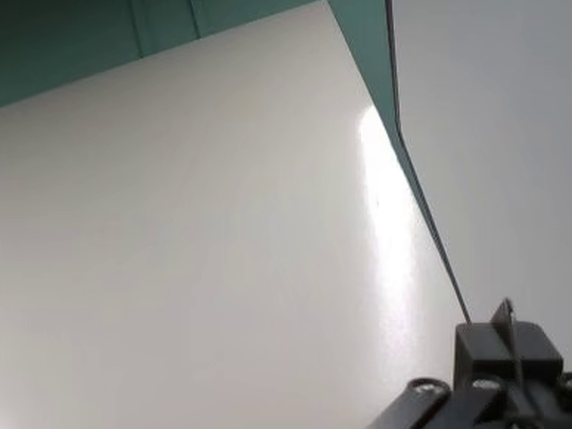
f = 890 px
### Relative to the camera, is pixel [89, 18] farther off than pixel [320, 357]? (Y/N)
Y

### Which sits closer to the camera, pixel [525, 3] or pixel [285, 58], in this frame? Tell me briefly.
Pixel [525, 3] sits closer.

### Need depth of pixel [96, 423] from the camera. Tell me briefly.
Its depth is about 5 ft.

